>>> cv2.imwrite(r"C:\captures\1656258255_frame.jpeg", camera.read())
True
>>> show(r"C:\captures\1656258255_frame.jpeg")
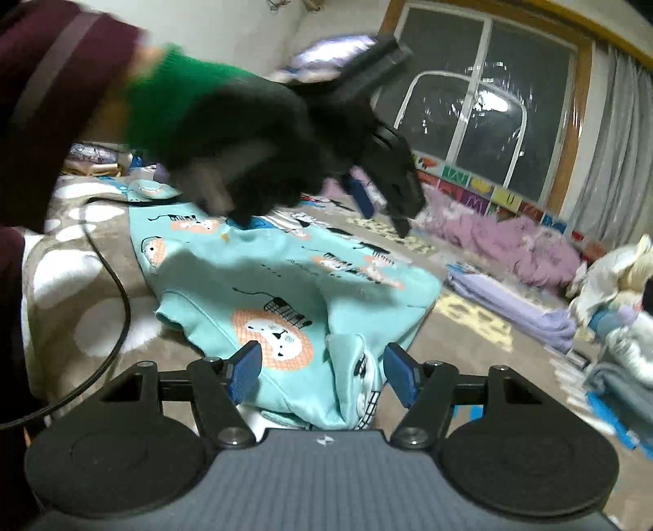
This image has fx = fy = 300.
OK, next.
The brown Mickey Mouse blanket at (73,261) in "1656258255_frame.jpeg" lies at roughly 18.0 centimeters from the camera.
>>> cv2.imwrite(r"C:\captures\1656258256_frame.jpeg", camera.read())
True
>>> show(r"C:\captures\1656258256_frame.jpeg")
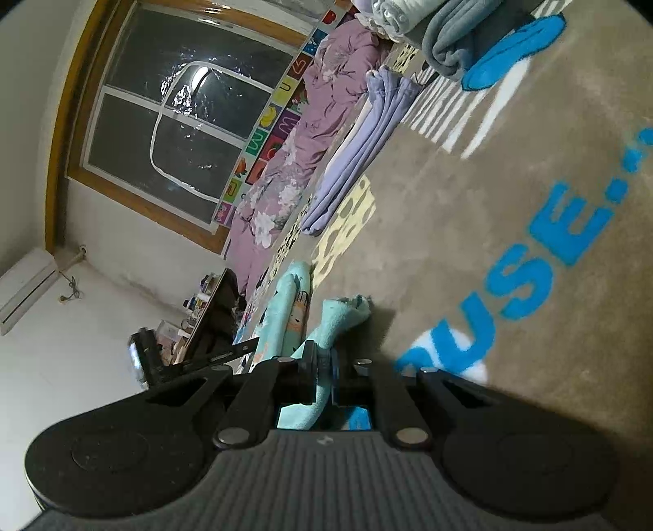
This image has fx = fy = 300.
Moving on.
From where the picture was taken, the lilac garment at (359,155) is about 38.3 centimeters away.
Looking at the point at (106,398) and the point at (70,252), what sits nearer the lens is the point at (106,398).
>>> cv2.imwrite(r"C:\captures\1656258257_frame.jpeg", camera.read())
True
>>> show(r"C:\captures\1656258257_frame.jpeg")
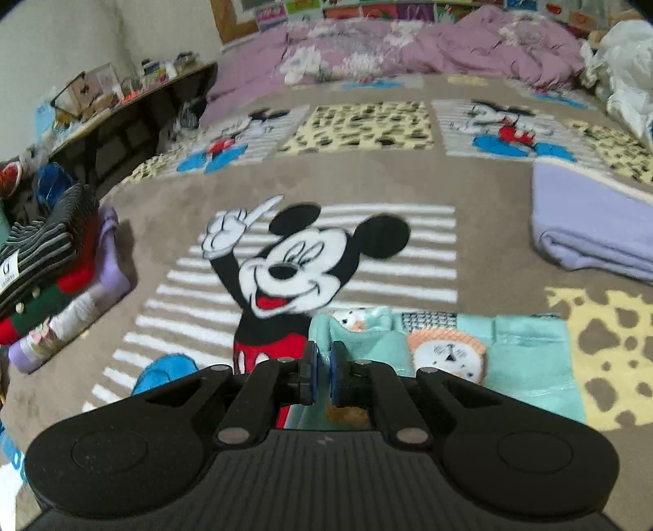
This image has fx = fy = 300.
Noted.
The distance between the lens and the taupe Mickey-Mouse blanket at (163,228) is 39.9 centimeters.
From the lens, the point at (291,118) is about 65.1 centimeters away.
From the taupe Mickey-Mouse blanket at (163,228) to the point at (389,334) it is 36.8 centimeters.
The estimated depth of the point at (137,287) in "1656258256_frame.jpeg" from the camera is 226.0 centimeters.
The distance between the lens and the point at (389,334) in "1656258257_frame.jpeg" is 17.7 centimeters.
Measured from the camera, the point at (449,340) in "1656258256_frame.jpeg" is 11.0 centimeters away.
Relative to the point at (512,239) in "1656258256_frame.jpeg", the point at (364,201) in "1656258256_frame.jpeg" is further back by 22.0 centimeters.
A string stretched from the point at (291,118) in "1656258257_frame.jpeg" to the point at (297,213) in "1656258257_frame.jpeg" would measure 43.1 centimeters.
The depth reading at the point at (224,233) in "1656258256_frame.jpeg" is 198.6 centimeters.
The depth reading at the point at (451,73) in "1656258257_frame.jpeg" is 81.1 centimeters.
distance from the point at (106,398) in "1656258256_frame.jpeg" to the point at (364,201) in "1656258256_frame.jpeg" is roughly 203.8 centimeters
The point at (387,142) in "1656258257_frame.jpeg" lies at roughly 44.4 centimeters from the camera.
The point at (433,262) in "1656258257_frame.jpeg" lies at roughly 24.8 centimeters from the camera.
